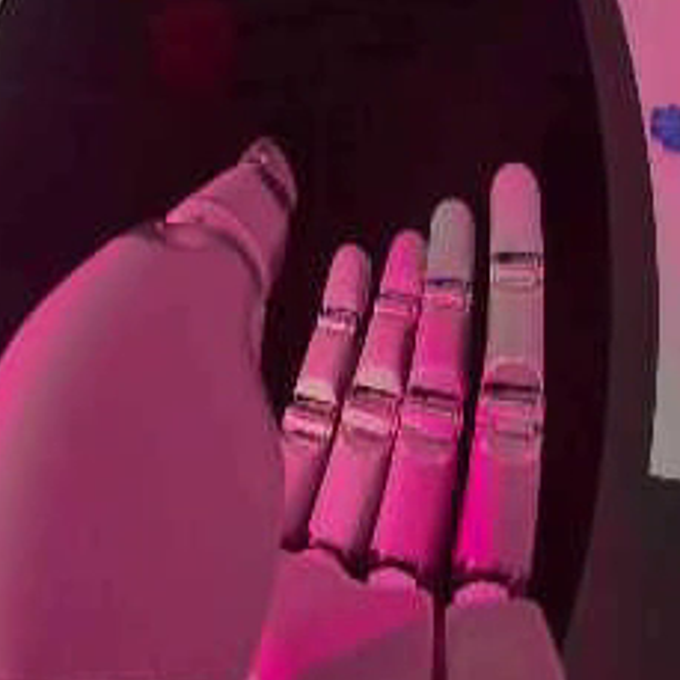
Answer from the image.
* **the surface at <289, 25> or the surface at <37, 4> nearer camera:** The surface at <289, 25>.
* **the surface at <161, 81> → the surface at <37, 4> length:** 30.7 inches.
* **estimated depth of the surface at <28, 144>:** 29.6 inches.
